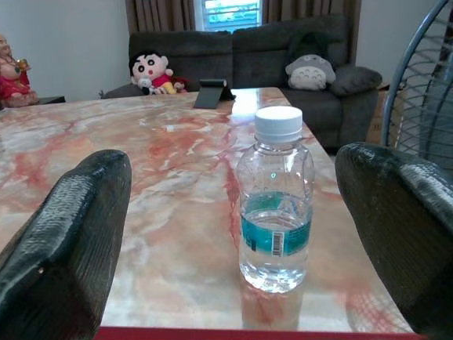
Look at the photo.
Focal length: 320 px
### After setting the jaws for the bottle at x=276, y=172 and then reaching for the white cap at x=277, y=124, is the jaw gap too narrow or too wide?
too wide

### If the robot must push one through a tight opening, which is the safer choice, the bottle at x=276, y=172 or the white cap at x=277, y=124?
the white cap

